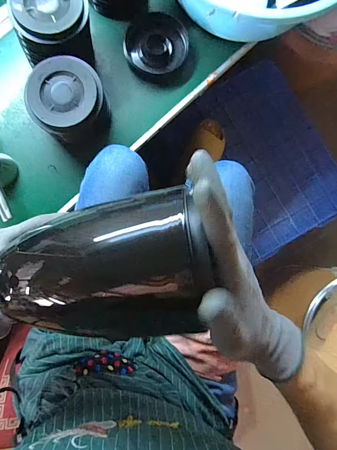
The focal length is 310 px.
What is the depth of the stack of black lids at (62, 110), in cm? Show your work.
Edge pixels: (32, 69), (107, 141)
Physical span ≈ 18.1 cm
Span in the image = √((107 − 32)² + (141 − 69)²) = 104 px
Depth = focal length × physical span / span in the image = 310 × 18.1 / 104 = 54.0 cm
